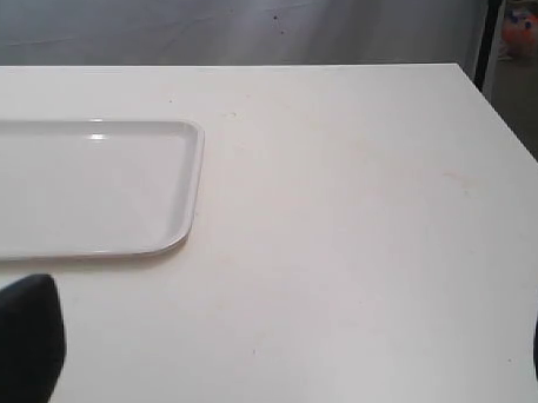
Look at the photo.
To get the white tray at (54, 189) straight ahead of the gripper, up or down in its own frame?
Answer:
down
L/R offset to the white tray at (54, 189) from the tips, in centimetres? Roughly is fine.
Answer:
left: 19
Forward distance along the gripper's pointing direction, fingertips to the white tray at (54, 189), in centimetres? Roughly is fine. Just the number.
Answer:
35
